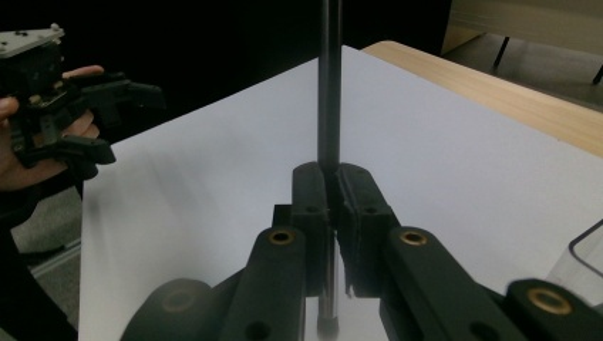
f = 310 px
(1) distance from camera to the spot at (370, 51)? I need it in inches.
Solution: 23.9 inches
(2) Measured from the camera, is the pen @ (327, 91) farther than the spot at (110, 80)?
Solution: no
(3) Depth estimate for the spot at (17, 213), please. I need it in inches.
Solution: 13.5 inches
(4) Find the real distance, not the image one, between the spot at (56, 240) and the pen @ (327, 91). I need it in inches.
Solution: 65.1 inches
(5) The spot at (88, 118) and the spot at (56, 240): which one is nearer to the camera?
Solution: the spot at (88, 118)
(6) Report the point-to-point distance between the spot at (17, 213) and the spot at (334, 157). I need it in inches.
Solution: 16.3 inches
